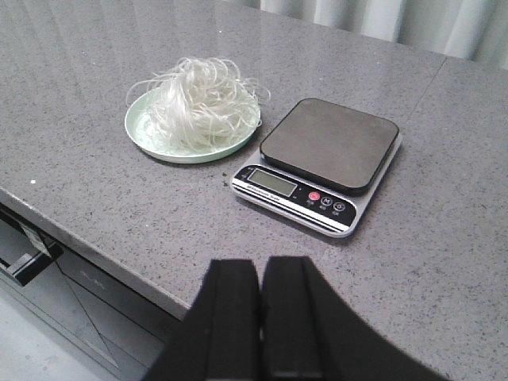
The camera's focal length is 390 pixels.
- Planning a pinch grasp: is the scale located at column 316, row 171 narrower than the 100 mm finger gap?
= Nope.
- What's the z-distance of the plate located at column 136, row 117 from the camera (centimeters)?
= 54.8
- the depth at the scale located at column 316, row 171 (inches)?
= 17.1
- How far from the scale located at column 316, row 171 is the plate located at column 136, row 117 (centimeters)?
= 27.0
